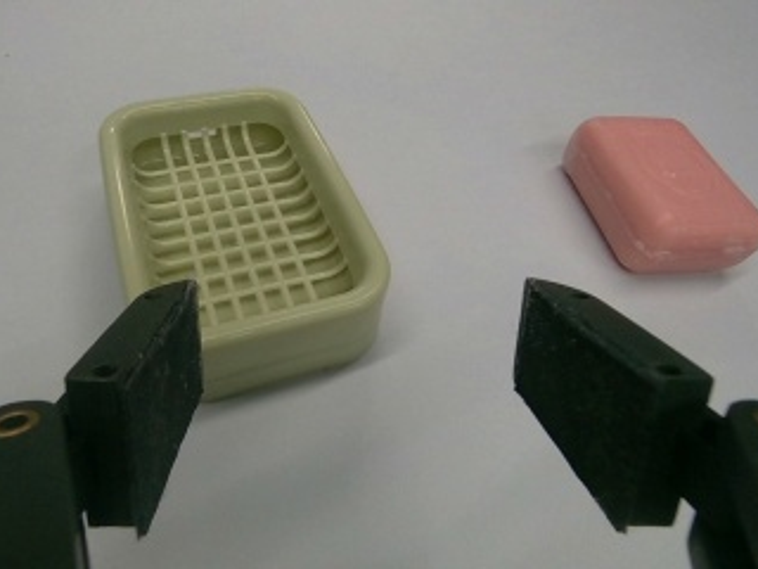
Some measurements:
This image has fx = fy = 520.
(1) For a person standing where the camera is and facing the same way, which hand, left or right, is nearer to the soap bar?
Solution: Right
(2) If the camera pans left, does the soap dish at pixel (242,233) leave the frame earlier or later than whatever is at the centre right now?
Solution: Later
(3) Seen through the back of a slide of this image, which side holds the soap bar, right or left?
Solution: Left
